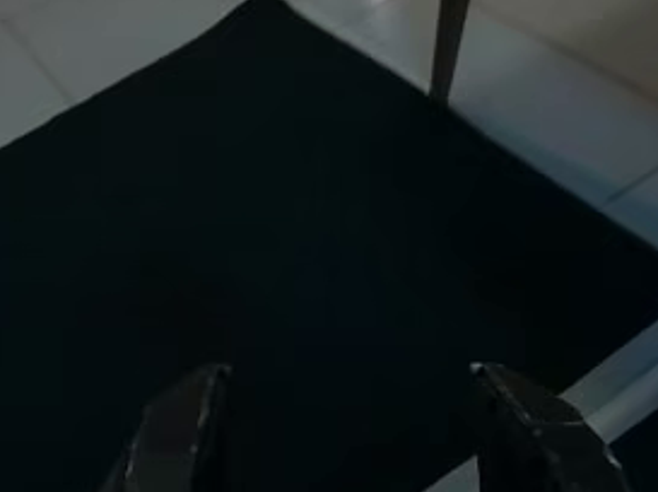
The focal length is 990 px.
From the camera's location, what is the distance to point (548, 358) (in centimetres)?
95.0

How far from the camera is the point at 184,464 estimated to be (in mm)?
83

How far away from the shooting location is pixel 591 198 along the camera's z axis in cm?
109.0

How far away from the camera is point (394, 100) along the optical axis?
4.205 feet

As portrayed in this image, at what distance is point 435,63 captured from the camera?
122.9 centimetres

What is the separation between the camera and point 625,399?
0.903 metres
